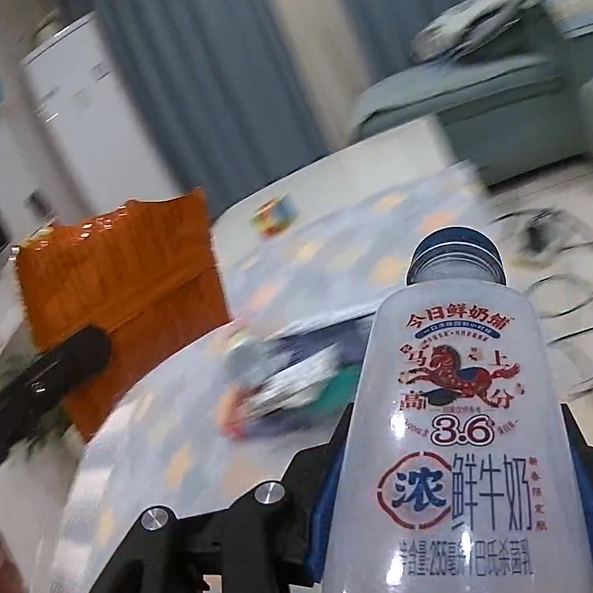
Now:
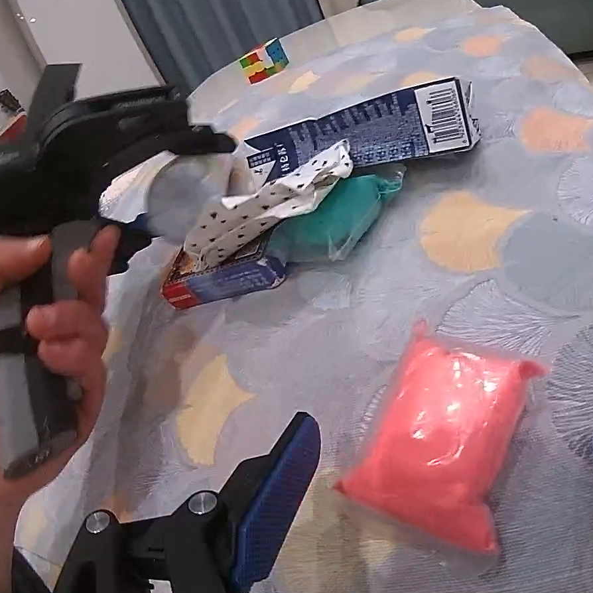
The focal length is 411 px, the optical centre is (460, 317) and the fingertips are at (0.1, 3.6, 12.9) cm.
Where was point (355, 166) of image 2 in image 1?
[345, 364]
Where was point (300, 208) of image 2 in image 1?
[306, 400]
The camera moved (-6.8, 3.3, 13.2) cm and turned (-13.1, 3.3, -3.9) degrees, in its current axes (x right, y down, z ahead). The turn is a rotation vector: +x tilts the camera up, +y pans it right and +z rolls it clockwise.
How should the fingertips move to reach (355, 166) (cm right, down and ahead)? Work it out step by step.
Match in image 1: (345, 364)
Lens distortion: too large to triangulate
Depth ≈ 20.4 cm
Right of the camera ≈ -5.6 cm
Down from the camera ≈ -8.1 cm
From the fingertips = (right, down, depth) - fingertips = (-5.6, -8.1, 20.4) - (0.1, 3.6, 12.9) = (-5.7, -11.7, 7.5) cm
Between the fingers? no
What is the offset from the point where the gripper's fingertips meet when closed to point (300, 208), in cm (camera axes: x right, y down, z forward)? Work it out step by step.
Match in image 1: (306, 400)
Lens distortion: too large to triangulate
Depth ≈ 15.9 cm
Right of the camera ≈ -6.8 cm
Down from the camera ≈ -4.6 cm
From the fingertips = (right, down, depth) - fingertips = (-6.8, -4.6, 15.9) - (0.1, 3.6, 12.9) = (-6.9, -8.2, 3.0) cm
Between the fingers? no
